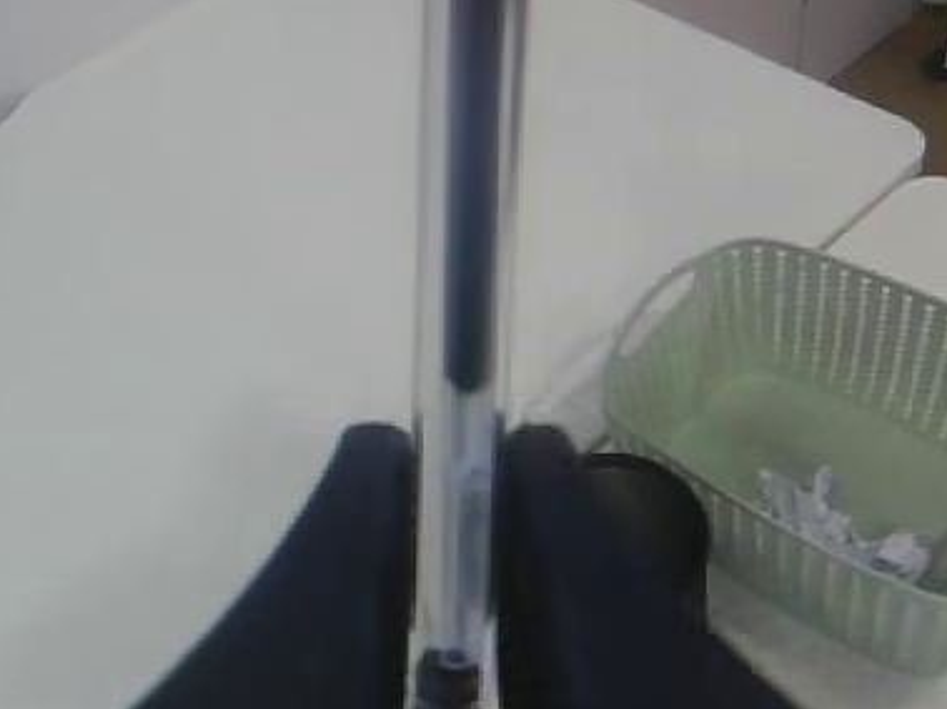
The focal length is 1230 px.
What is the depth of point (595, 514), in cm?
9.8
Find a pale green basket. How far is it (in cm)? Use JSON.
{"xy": [772, 357], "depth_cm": 70.2}
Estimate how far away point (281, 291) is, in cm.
81.7
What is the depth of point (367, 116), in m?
0.948
